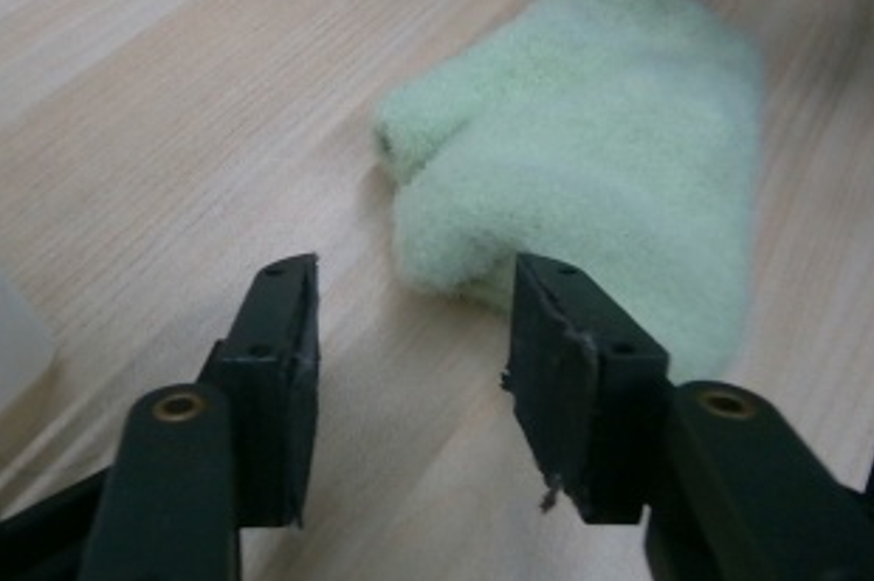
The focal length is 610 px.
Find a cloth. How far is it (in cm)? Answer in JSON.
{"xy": [601, 133], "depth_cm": 11.7}
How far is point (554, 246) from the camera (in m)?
0.092
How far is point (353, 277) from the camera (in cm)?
12.8
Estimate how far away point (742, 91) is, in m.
0.133
